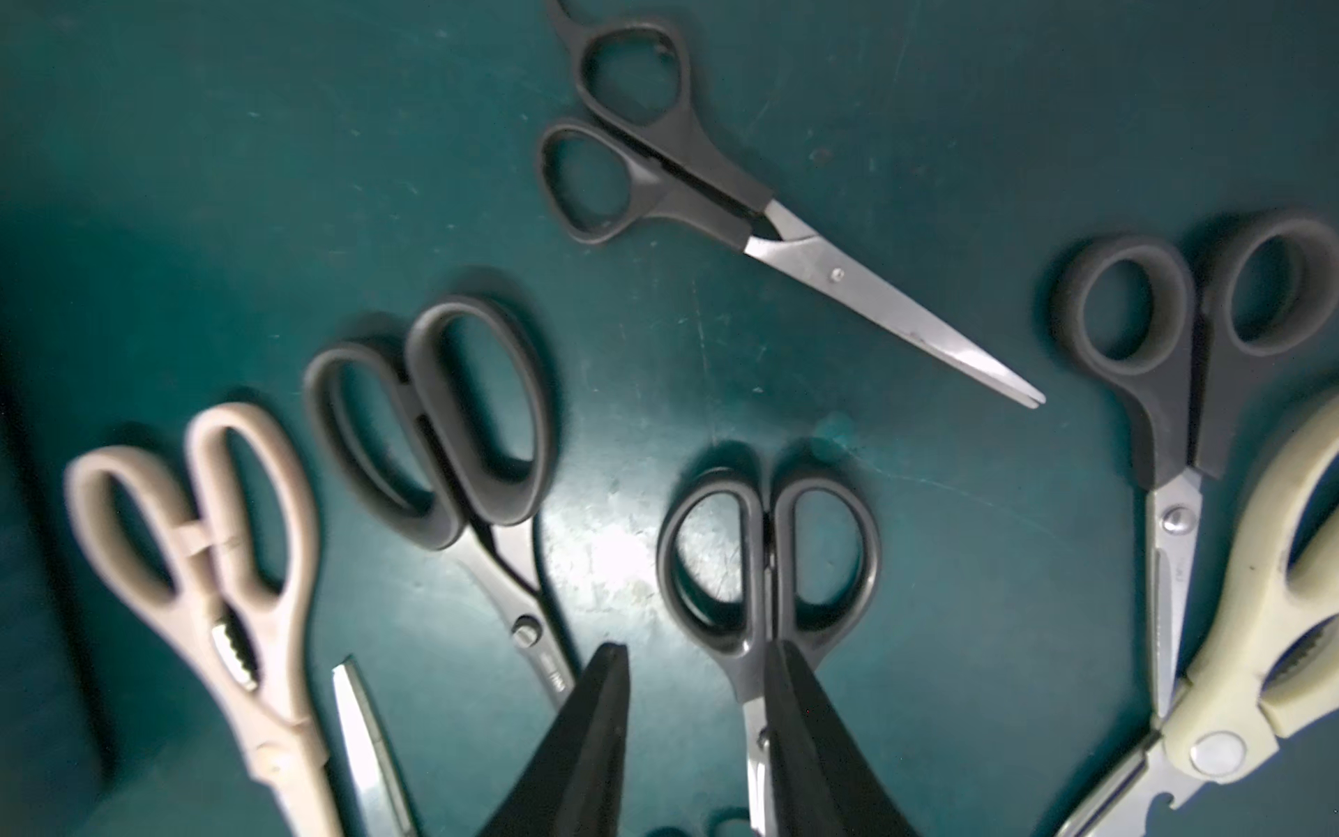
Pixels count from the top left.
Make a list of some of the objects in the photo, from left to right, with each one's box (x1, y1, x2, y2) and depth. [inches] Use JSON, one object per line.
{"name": "gray-handled scissors", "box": [304, 296, 575, 706], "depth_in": 5.9}
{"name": "pointed metal blade", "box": [333, 657, 416, 837], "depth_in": 7.1}
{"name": "gray-handled scissors", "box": [538, 0, 1045, 408], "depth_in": 5.1}
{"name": "gray-handled scissors", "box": [657, 469, 882, 837], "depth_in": 5.9}
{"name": "pointed metal blade", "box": [745, 202, 1045, 408], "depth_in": 5.1}
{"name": "gray-handled scissors", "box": [1054, 210, 1339, 720], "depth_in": 4.9}
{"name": "pointed metal blade", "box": [1145, 468, 1202, 725], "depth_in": 5.3}

